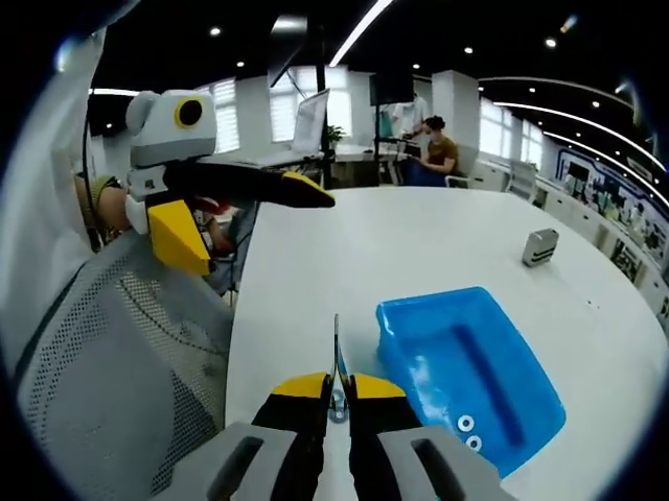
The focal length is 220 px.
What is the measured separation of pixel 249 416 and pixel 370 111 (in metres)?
4.51

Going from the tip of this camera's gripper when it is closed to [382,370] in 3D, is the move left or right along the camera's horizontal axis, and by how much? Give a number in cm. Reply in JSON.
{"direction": "right", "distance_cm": 3.7}

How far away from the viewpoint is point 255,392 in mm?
165

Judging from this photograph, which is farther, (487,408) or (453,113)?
(453,113)

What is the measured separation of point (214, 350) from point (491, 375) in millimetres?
289

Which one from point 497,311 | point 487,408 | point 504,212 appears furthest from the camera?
point 504,212

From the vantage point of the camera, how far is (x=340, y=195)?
632mm

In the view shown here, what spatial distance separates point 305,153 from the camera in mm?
712

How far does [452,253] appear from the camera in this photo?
35.2cm

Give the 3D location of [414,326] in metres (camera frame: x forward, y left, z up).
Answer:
(0.198, -0.074, -0.058)

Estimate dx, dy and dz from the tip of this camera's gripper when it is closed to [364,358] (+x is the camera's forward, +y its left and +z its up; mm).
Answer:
(73, -22, -27)

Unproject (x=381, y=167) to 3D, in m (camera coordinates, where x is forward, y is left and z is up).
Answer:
(2.190, -0.472, 1.070)

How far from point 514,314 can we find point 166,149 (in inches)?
16.25

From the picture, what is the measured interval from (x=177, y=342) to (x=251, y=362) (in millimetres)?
79

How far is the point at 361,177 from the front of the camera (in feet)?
8.18

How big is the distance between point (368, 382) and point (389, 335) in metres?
0.07

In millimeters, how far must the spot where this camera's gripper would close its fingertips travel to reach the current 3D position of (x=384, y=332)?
55

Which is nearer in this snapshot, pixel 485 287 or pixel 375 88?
pixel 485 287

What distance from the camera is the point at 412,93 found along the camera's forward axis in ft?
4.27

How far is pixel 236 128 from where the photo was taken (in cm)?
315.6

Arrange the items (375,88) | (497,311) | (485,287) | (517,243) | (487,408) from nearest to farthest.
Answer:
(487,408), (497,311), (485,287), (517,243), (375,88)

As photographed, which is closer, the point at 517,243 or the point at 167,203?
the point at 167,203

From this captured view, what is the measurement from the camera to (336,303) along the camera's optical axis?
0.26 m

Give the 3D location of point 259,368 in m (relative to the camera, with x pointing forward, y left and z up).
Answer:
(0.188, 0.075, -0.099)

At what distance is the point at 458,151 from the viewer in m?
1.65

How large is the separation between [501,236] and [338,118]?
4.00 metres

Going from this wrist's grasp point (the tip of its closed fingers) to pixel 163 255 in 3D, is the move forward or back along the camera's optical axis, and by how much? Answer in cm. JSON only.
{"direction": "back", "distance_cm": 3.8}
